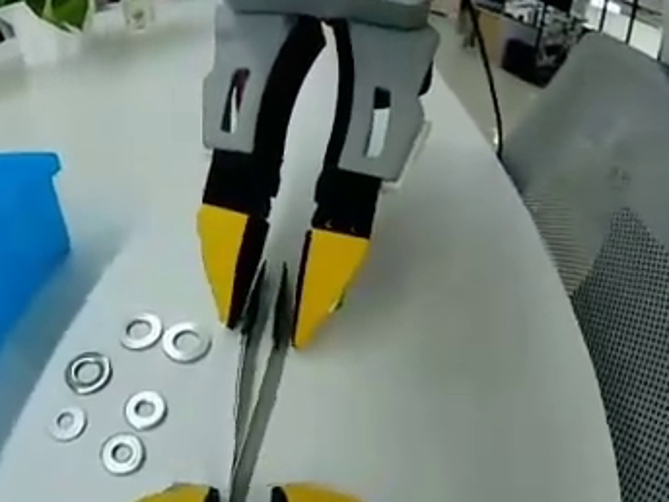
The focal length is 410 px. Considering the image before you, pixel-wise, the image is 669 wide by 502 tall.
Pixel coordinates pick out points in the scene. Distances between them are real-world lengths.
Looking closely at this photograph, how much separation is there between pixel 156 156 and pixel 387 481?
0.252 metres

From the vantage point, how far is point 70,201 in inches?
8.52

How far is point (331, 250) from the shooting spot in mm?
144

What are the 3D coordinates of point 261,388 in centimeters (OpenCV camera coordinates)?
(-2.6, 5.0, 14.3)

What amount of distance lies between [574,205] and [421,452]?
249mm

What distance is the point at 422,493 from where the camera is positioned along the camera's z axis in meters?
0.121

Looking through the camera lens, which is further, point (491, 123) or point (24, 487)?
point (491, 123)

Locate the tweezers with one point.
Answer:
(249, 417)

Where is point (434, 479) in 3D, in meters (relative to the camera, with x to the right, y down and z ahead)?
(0.039, 0.077, 0.125)

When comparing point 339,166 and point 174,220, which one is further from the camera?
point 174,220

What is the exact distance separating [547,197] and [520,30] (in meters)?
5.611

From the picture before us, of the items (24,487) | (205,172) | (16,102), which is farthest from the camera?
(16,102)

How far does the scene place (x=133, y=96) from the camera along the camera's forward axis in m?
0.366

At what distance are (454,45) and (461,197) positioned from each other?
5.712 metres

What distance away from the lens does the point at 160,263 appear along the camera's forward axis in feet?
0.608

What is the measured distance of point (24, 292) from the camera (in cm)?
14.7

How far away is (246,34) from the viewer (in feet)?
0.463

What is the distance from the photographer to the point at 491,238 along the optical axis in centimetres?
24.4
